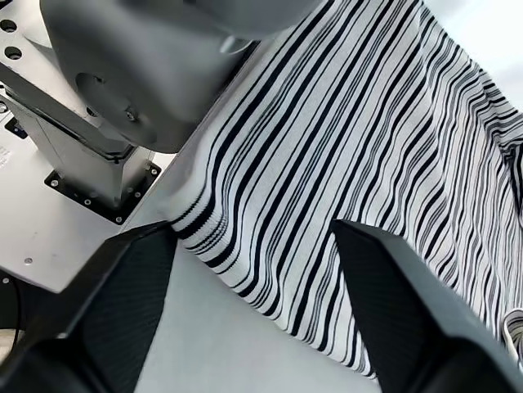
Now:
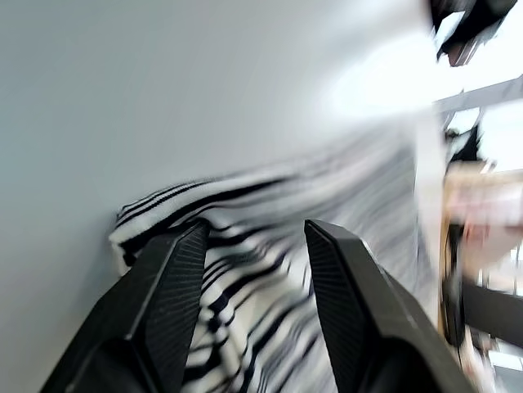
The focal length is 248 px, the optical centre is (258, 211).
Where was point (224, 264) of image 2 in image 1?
moved
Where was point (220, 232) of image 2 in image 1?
moved
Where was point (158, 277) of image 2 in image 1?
on the gripper
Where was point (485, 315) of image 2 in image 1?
out of view
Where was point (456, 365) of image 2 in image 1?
on the gripper
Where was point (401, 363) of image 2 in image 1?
on the gripper
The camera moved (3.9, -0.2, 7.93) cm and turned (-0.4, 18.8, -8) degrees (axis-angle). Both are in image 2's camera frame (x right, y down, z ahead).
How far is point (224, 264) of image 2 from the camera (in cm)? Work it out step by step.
Match in image 1: it moved, so can't triangulate
Estimated depth ≈ 10.4 cm
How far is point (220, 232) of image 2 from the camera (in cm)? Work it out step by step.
Match in image 1: it moved, so can't triangulate
Estimated depth ≈ 10.3 cm
